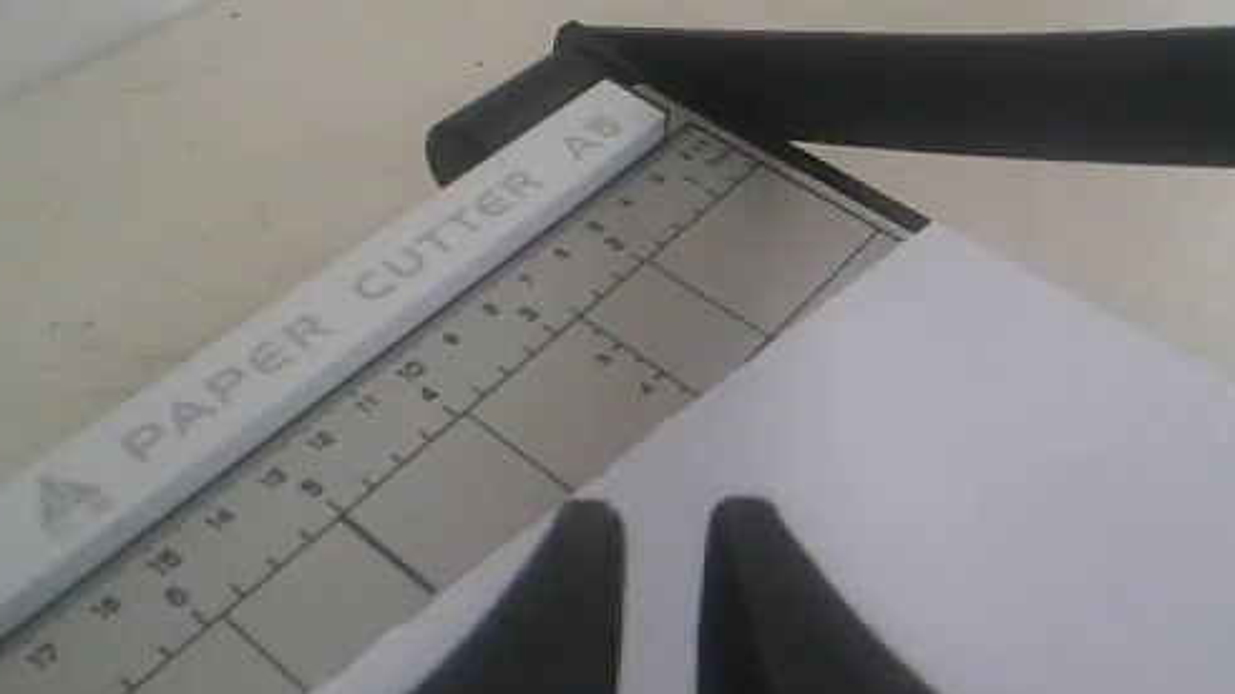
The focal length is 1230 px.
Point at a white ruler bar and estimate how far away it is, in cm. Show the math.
Location: (310, 375)
Edge pixels: (247, 321), (309, 407)
Apparent size = √((309 − 247)² + (407 − 321)²) = 106 px
Actual size ≈ 1.8 cm
Distance = focal length × actual size ÷ apparent size = 1230 × 1.8 ÷ 106 = 20.9 cm
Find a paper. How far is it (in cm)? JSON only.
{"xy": [1062, 489], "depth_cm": 21.3}
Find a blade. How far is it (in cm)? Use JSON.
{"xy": [1087, 94], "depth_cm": 21.2}
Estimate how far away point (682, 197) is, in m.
0.25
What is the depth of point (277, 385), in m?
0.20
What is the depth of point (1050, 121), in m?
0.22
